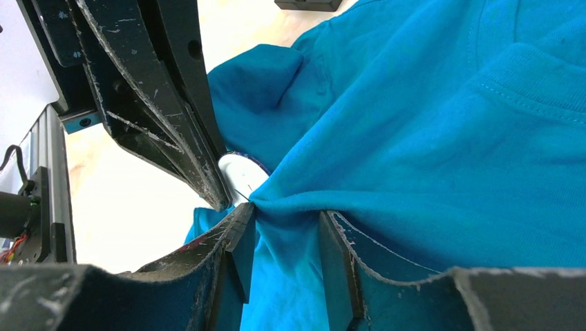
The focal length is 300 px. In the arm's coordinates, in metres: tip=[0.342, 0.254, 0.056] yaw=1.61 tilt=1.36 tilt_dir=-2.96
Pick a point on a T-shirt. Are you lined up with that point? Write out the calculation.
T-shirt: pixel (408, 118)
Going straight down, the gripper lands at: (285, 208)
Gap right in the picture: about 0.063 m
Gap up in the picture: about 0.042 m
Picture right, in the arm's axes = (cos(yaw), sin(yaw)) = (cos(1.61), sin(1.61)) = (-0.039, 0.999)
Picture up, in the arm's axes = (-sin(yaw), cos(yaw)) = (-0.999, -0.039)
Move = gap right * picture right + gap up * picture up = 0.063 * (-0.039, 0.999) + 0.042 * (-0.999, -0.039) = (-0.044, 0.061) m
New position = tip + move = (0.342, 0.254) + (-0.044, 0.061) = (0.298, 0.315) m
Length of the move = sqrt((-0.044)^2 + 0.061^2) = 0.075 m
Lined up (within 0.02 m)? 0.075 >= 0.02, so no
